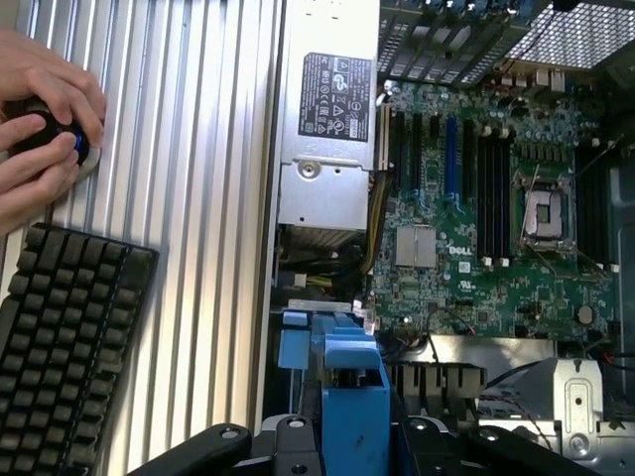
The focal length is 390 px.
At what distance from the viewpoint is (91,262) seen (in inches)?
14.71

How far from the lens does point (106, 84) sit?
432mm

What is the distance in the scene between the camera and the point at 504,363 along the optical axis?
1.424ft

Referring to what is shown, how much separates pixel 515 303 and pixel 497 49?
26.8 cm

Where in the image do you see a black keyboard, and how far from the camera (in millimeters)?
(60, 337), 362 millimeters

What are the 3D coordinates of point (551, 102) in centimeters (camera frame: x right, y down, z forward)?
(28.1, -16.8, 46.3)

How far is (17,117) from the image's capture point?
14.71 inches

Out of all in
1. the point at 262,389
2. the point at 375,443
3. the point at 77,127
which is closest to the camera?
the point at 375,443

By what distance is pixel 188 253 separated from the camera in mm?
422

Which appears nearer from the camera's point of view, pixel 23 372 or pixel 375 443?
pixel 375 443

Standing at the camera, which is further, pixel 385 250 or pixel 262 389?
pixel 385 250

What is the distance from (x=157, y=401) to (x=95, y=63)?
37.6 cm

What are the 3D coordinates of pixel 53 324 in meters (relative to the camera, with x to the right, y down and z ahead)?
(-0.250, 0.078, 0.366)

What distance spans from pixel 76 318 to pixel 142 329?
0.063 meters

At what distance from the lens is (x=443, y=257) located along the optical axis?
428 millimetres

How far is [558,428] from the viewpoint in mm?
339

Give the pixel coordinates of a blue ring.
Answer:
(78, 141)

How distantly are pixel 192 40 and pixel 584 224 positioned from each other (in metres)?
0.504

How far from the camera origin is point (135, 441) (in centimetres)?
39.4
